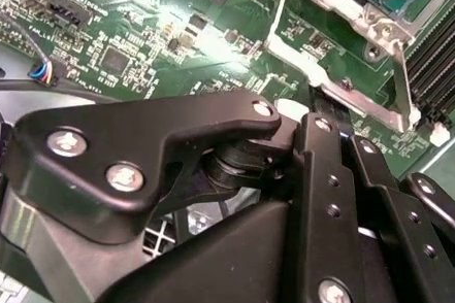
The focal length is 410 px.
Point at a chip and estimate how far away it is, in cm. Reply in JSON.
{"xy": [116, 61], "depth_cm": 19.5}
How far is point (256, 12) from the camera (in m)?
0.187
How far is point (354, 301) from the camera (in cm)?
6.6
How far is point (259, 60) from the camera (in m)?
0.198
